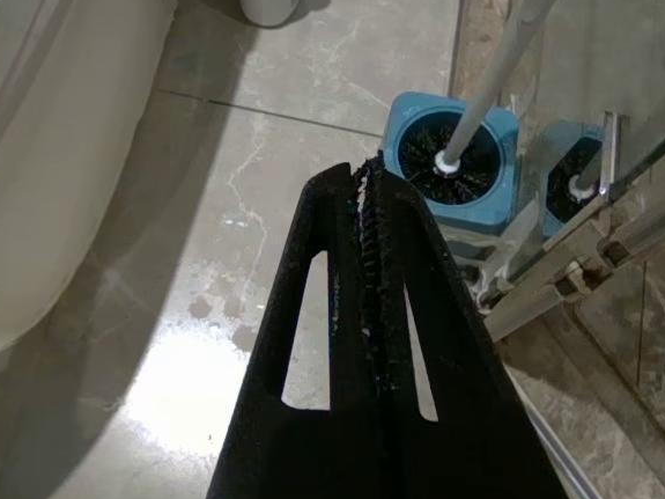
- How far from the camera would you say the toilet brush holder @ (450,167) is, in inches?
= 22.6
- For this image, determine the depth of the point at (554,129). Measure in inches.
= 19.7
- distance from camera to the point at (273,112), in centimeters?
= 76.3
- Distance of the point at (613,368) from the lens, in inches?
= 27.2
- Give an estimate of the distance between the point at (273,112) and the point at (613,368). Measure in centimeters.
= 40.4
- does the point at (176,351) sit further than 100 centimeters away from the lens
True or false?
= false
